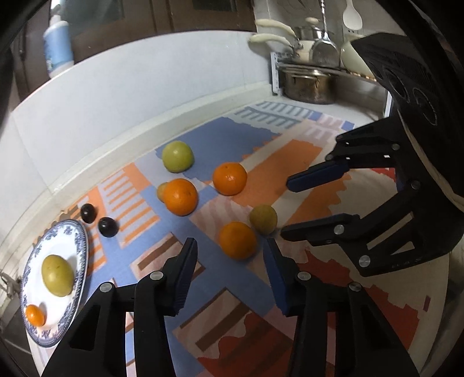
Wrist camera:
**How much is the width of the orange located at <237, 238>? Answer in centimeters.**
Best guess: 3.0cm.

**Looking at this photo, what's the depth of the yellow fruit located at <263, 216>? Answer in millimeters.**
Roughly 157mm.

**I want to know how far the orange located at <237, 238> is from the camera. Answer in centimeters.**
Somewhere near 14.1cm.

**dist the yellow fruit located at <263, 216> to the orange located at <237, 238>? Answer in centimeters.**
3.3cm or so.

